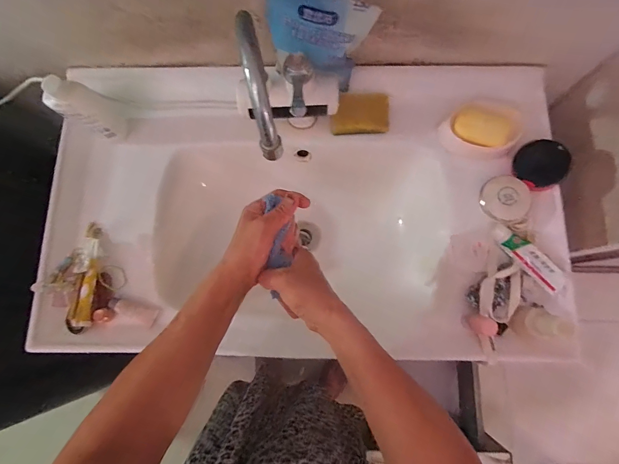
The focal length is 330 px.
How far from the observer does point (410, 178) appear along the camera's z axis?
0.581m

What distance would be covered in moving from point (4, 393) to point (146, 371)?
0.399 meters

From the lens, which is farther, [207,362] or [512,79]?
[512,79]

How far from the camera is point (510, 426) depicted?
1.099 m

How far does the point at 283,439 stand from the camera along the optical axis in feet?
1.945

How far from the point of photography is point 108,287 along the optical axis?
1.621 feet

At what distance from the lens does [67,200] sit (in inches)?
20.98

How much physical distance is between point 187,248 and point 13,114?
410mm

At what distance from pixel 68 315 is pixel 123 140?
0.290 m

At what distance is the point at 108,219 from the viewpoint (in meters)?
0.543

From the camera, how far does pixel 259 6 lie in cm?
45.9

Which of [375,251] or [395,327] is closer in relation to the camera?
[395,327]

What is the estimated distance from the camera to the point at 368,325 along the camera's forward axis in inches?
22.30

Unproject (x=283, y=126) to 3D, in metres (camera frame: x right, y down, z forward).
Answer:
(-0.044, -0.178, 0.560)

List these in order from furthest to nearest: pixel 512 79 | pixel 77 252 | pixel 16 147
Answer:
1. pixel 16 147
2. pixel 512 79
3. pixel 77 252

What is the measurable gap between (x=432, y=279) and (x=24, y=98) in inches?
31.16

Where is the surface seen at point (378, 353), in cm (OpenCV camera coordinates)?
(7.2, 12.7, 34.8)

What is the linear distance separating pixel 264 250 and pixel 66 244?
1.119 ft

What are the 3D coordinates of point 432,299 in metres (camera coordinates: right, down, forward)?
(0.194, 0.107, 0.527)

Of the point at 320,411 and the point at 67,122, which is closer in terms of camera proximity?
the point at 67,122

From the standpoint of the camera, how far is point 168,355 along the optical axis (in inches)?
13.36

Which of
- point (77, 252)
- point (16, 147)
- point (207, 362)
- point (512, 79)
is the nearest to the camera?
point (207, 362)

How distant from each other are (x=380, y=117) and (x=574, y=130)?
14.11 inches
